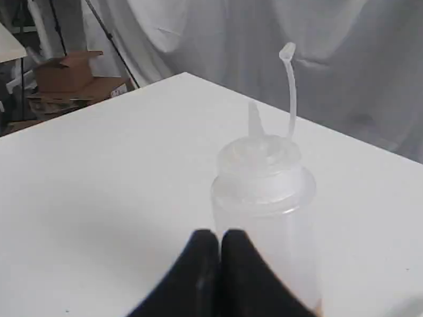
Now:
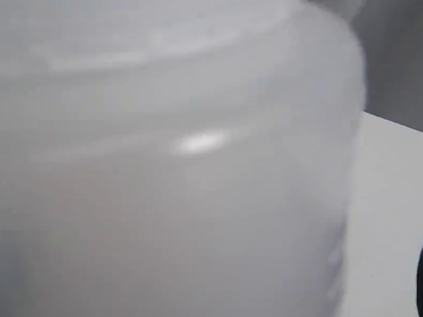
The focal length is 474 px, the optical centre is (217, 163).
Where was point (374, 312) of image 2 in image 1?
[349, 254]
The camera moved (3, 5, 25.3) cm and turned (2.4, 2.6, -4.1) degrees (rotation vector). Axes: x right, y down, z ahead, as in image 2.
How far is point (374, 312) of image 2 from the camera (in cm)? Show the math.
Match in image 1: (349, 254)
Lens distortion: small
With the camera's turn undone = (349, 254) rotated by (-2.4, -2.6, 4.1) degrees = (320, 282)
Shift in x = 320 - 374 = -54 px
Pixels from centre = 320 - 217 = 103 px
Depth = (focal length * move right - pixels from centre * move ahead) / shift = (474 * 3 - 103 * 25.3) / (-54) = (1422 - 2605.9) / (-54) = -1183.9 / (-54) = 21.9 cm
